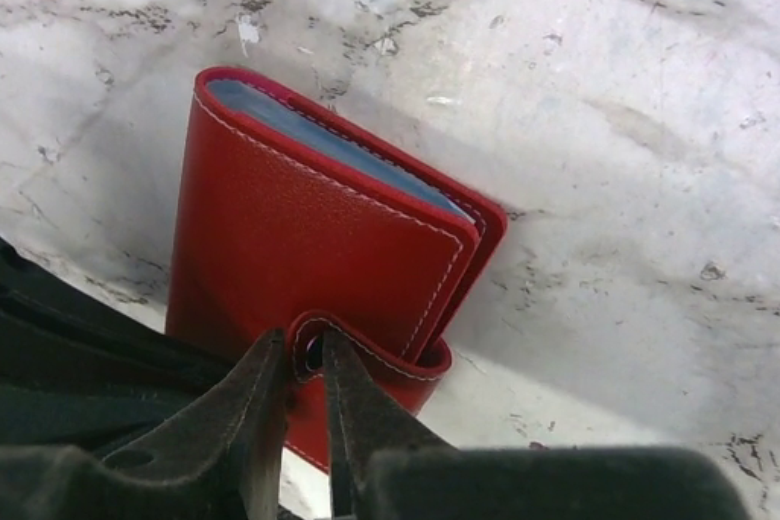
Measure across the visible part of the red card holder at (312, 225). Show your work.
Real size ≈ 7.9 cm
Edge pixels: (178, 206), (450, 359)
Size in pixels = √((450 - 178)² + (359 - 206)²) = 312 px
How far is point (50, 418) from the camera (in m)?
0.136
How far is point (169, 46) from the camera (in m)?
0.152
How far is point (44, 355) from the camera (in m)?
0.126
